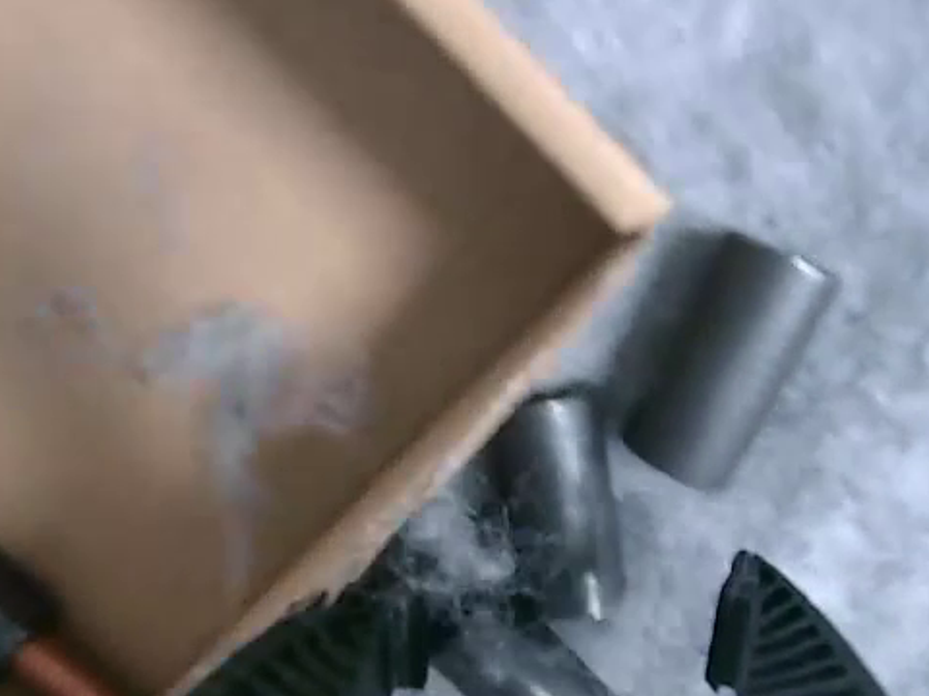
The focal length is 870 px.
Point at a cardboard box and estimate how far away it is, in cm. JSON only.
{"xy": [302, 134], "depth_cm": 13.9}
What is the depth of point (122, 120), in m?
0.146
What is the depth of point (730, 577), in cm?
11.9
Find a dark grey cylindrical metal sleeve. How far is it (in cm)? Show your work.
Location: (742, 341)
Endpoints: (670, 473), (785, 254)
Size in pixels = sqrt((785 - 670)^2 + (473 - 254)^2) = 247 px
Actual size ≈ 3.4 cm
Distance = focal length * actual size / size in pixels = 870 * 3.4 / 247 = 12.0 cm
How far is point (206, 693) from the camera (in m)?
0.093
